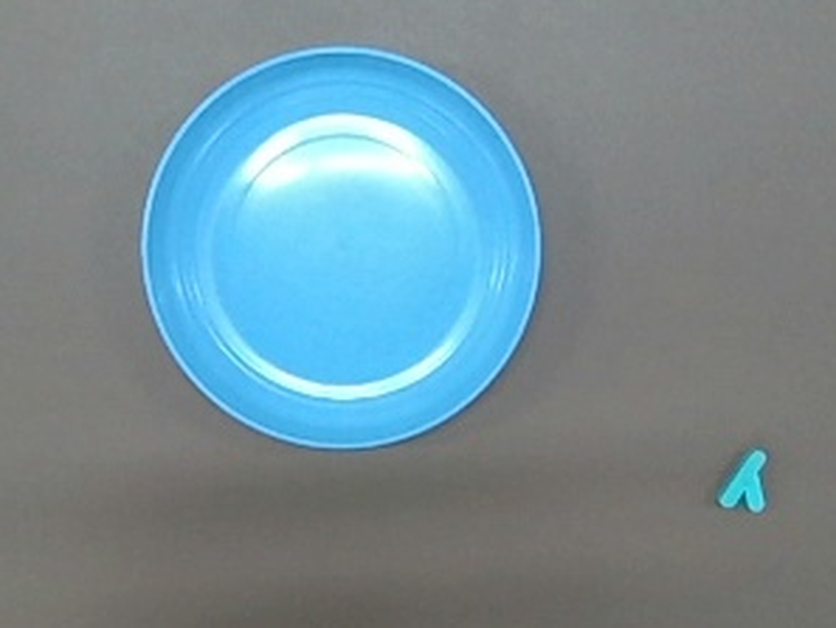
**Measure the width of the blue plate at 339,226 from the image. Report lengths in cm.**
19.5 centimetres

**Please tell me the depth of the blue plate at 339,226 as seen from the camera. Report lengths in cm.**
55.7 centimetres

